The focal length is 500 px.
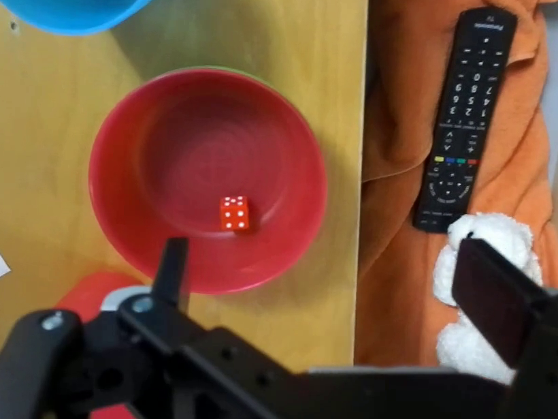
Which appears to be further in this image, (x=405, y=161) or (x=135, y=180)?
(x=405, y=161)

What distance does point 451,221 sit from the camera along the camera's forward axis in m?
0.520

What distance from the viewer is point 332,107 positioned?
0.288 meters

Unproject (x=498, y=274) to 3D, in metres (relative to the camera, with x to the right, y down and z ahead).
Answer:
(0.058, 0.017, 0.142)

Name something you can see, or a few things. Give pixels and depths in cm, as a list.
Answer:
- remote [467,118]: 48.6 cm
- red bowl [263,261]: 27.7 cm

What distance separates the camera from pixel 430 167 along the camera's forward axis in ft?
1.638

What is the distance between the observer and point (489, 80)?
47.6cm

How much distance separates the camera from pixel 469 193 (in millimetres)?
514

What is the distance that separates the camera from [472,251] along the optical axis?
6.16 inches

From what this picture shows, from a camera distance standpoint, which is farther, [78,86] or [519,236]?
[519,236]

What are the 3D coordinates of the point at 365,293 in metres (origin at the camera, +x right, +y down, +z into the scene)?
(0.093, 0.092, 0.560)

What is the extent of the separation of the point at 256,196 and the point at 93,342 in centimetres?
19.4

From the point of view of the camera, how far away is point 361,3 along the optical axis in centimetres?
26.9

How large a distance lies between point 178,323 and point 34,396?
0.032 meters

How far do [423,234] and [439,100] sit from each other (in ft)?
0.444

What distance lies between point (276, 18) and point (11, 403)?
0.236 m

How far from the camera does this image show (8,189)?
0.296 metres

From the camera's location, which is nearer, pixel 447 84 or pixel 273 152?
pixel 273 152
